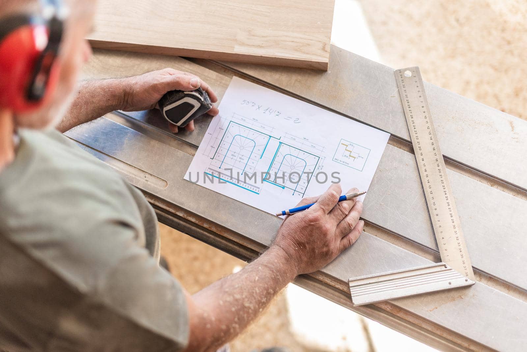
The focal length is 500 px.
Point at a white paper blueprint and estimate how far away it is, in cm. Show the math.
Position in the image: (281, 149)
Edges: (199, 146), (381, 153)
Span in pixels = √((381 − 199)² + (153 − 146)²) = 182 px
Real span ≈ 31.2 cm
Distance from the camera = focal length × real span / span in pixels = 500 × 31.2 / 182 = 85.7 cm
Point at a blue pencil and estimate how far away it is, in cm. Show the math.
Position in the image: (309, 205)
Edges: (276, 215), (365, 191)
Span in pixels = √((365 − 276)² + (215 − 191)²) = 92 px
Real span ≈ 14.9 cm
Distance from the camera = focal length × real span / span in pixels = 500 × 14.9 / 92 = 81.0 cm
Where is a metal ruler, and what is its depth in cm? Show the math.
Position in the image: (435, 204)
Edges: (418, 69), (420, 292)
Span in pixels = √((420 − 418)² + (292 − 69)²) = 223 px
Real span ≈ 36.4 cm
Distance from the camera = focal length × real span / span in pixels = 500 × 36.4 / 223 = 81.6 cm
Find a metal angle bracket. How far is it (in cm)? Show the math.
Position in the image: (405, 283)
Edges: (350, 291), (474, 281)
Span in pixels = √((474 − 350)² + (291 − 281)²) = 124 px
Real span ≈ 19.7 cm
Distance from the camera = focal length × real span / span in pixels = 500 × 19.7 / 124 = 79.4 cm
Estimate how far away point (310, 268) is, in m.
0.795
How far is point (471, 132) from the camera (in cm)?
85.9
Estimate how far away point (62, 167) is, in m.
0.577
